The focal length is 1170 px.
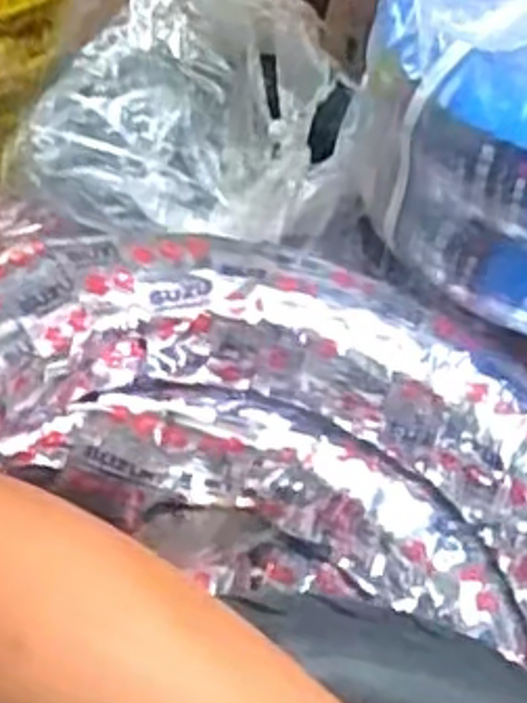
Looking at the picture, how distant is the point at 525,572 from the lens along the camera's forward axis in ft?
2.617

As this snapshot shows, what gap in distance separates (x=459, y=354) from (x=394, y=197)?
0.119m

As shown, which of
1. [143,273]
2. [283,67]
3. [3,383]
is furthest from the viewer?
[283,67]

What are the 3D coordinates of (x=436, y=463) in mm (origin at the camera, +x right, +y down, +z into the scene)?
(123, 80, 828)

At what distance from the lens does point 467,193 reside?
2.516ft

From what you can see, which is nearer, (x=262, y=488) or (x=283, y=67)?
(x=262, y=488)

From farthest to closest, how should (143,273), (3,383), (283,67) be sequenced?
(283,67)
(143,273)
(3,383)

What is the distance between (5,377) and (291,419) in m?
0.236

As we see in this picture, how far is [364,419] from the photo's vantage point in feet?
2.736

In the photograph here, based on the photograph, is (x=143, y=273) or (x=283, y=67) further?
(x=283, y=67)

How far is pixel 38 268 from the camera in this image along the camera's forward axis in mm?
757

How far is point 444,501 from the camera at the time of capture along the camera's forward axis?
835 millimetres

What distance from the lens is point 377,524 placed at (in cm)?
83.3

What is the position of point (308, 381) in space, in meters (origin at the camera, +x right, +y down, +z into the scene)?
(0.032, 0.022, 0.832)

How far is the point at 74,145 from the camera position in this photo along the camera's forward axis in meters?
1.088

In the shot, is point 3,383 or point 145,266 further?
point 145,266

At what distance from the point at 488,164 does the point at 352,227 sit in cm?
26.2

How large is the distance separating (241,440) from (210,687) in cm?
47.9

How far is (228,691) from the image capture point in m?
0.367

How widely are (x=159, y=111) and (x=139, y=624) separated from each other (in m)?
0.850

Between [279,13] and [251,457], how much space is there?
49.1cm

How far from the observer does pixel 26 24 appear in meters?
1.170

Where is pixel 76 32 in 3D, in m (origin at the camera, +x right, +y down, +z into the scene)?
(-0.214, -0.362, 1.361)
